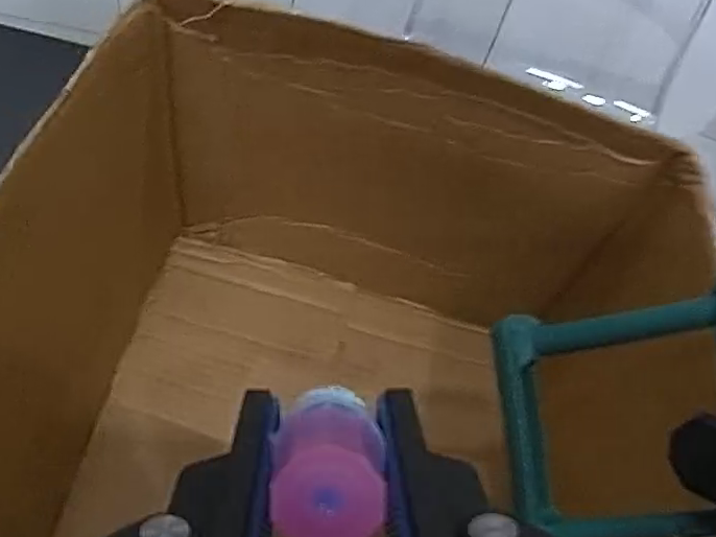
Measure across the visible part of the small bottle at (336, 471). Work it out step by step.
Actual size ≈ 1.7 cm
Endpoints: (272, 471), (383, 471)
Apparent size = 383 - 272 = 111 px
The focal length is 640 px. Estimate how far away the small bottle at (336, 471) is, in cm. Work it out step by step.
Depth = focal length × actual size / apparent size = 640 × 1.7 / 111 = 9.8 cm
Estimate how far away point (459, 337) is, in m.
0.43
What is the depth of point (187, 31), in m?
0.30
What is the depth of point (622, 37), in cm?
100.6
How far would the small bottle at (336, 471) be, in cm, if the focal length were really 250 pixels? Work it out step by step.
Depth = focal length × actual size / apparent size = 250 × 1.7 / 111 = 3.8 cm
